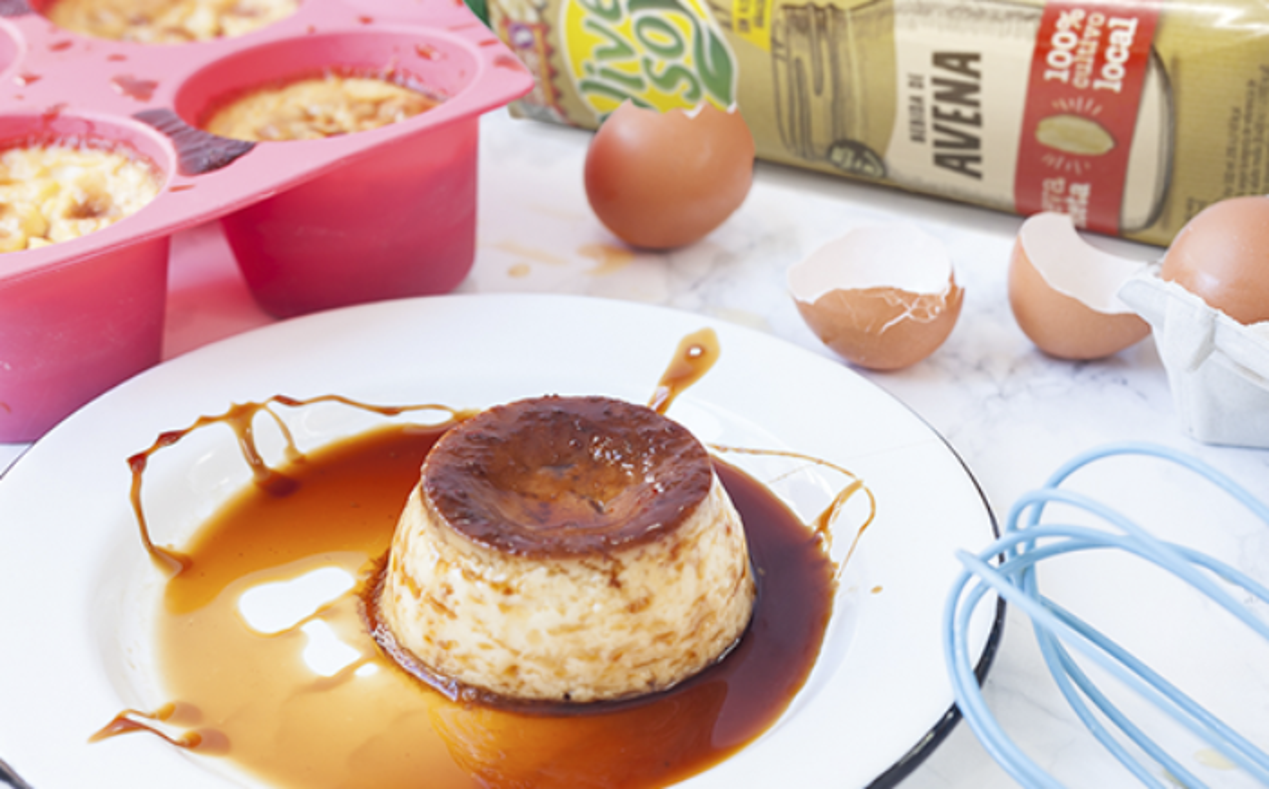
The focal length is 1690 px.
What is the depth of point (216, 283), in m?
0.451
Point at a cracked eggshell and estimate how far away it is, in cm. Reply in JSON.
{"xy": [878, 294], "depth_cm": 39.0}
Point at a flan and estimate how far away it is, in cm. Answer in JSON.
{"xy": [564, 557], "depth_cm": 31.9}
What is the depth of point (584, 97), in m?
0.513
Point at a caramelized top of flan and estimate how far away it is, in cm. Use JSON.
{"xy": [564, 476], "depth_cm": 34.3}
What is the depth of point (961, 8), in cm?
43.6
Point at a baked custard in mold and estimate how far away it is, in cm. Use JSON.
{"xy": [318, 107], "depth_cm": 43.7}
